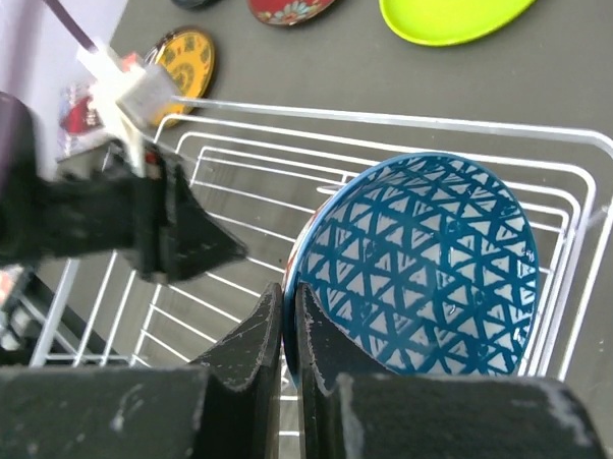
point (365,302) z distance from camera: 0.190 meters
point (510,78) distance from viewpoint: 0.331 meters
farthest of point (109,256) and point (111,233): point (109,256)
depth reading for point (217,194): 0.462 meters
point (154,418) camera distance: 0.031 meters
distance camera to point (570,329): 0.271 meters
